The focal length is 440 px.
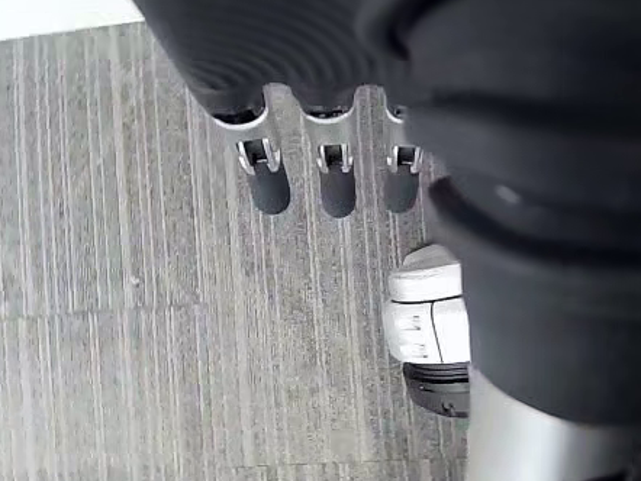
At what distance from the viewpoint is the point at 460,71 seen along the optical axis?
0.202 feet

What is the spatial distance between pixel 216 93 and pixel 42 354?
0.606m

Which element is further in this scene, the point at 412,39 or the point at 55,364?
the point at 55,364

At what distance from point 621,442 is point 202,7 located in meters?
0.122

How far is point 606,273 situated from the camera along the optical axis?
0.061 m

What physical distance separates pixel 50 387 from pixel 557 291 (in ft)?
2.192

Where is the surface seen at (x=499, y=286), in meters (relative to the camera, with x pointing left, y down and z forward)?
(-0.030, 0.008, 0.071)

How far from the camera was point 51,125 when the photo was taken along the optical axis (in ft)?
1.996

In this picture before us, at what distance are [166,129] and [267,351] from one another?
0.299 metres

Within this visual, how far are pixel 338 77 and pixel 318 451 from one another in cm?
52.6

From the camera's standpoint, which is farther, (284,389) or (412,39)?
(284,389)

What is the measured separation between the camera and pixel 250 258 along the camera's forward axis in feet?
1.810

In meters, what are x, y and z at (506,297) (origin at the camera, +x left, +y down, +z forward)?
(-0.032, 0.010, 0.071)

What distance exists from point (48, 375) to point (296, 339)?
12.19 inches

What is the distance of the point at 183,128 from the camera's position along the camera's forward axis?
57.3cm

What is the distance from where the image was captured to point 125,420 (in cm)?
58.0

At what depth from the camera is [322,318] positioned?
532mm

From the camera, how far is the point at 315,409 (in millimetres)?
534

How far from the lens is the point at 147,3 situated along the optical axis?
81 mm

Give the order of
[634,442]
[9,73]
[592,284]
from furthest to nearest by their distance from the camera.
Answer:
[9,73] > [634,442] > [592,284]

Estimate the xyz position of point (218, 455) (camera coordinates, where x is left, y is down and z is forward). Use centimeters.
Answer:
(11.9, 25.8, 55.7)

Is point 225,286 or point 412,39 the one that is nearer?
point 412,39

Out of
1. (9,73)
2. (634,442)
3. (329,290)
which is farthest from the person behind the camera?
(9,73)
